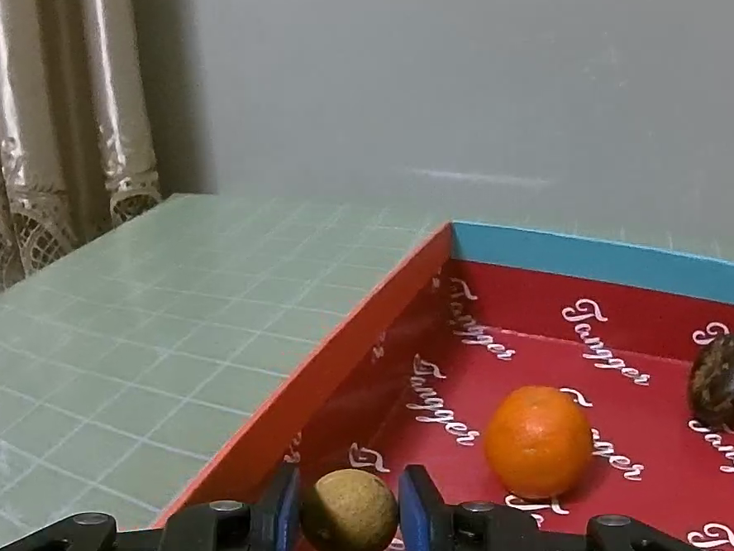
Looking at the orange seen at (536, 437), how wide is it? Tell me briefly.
The real width of the orange seen at (536, 437) is roughly 36 millimetres.

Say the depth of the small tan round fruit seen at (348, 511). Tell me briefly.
The small tan round fruit seen at (348, 511) lies at roughly 129 millimetres from the camera.

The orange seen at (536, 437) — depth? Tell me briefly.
Looking through the camera, the orange seen at (536, 437) is about 198 millimetres away.

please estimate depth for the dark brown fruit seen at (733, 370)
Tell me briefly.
The distance from the camera to the dark brown fruit seen at (733, 370) is 219 millimetres.

